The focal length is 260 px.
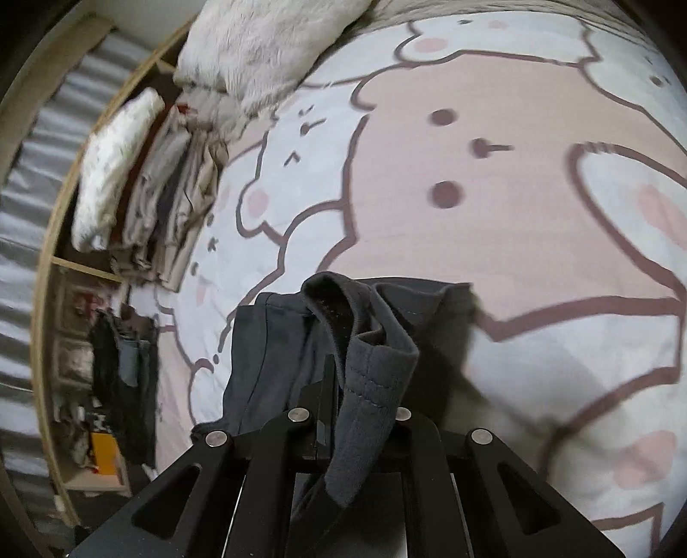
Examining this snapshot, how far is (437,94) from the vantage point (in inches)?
7.35

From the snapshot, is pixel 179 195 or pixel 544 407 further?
pixel 179 195

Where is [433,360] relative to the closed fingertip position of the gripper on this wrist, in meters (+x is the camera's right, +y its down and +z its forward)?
(0.049, 0.001, 0.014)

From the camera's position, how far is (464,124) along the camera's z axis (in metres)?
0.17

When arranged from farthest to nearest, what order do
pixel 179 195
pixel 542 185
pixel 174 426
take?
1. pixel 179 195
2. pixel 174 426
3. pixel 542 185

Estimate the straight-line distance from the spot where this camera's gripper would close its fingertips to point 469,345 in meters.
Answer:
0.07

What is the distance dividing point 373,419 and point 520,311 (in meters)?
0.11

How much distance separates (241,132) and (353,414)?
51.6 cm

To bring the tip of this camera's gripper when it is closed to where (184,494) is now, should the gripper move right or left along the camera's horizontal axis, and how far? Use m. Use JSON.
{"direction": "left", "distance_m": 0.044}

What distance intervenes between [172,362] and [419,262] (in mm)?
384

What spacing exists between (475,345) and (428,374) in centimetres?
3.2

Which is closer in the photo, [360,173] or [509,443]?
[509,443]

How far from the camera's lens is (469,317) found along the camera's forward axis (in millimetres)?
142

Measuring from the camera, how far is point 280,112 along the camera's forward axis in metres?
0.35

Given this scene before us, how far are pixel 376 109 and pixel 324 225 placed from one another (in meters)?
0.14

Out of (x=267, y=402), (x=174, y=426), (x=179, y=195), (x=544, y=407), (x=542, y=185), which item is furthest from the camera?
(x=179, y=195)

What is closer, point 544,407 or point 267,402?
point 544,407

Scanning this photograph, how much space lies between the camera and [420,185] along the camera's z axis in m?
0.18

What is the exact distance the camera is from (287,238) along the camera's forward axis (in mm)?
256

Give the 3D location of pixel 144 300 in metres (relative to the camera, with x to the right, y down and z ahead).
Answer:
(-0.454, 0.013, 0.473)

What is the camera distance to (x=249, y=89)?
341 millimetres

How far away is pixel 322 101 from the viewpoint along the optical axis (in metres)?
0.29

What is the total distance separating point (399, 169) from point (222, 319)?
0.823ft

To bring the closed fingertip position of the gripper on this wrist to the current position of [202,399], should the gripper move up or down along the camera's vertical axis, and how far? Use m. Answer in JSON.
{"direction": "down", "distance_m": 0.097}

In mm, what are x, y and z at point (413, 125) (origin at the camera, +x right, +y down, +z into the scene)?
(60, -151, 196)

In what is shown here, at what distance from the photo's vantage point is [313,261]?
0.739 feet

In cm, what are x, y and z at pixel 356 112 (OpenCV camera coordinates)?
(1.2, -20.3, 24.4)
